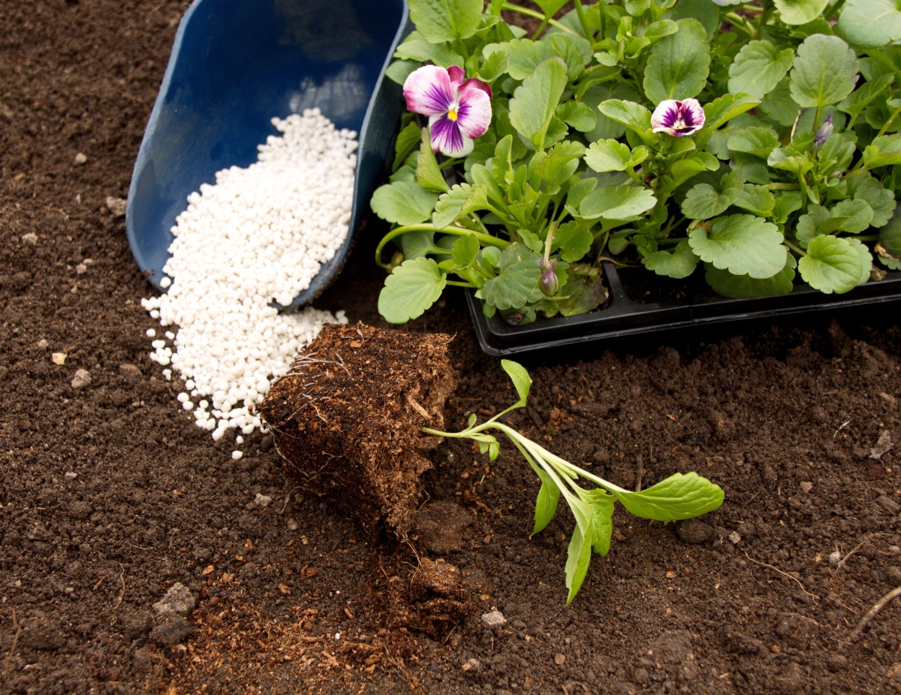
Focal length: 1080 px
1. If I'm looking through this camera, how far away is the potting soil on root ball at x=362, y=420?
48.5 cm
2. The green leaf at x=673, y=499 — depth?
46.5 cm
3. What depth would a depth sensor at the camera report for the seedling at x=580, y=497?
48.1 cm
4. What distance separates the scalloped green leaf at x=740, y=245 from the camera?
48.9 cm
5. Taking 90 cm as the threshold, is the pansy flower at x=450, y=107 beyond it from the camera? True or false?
False
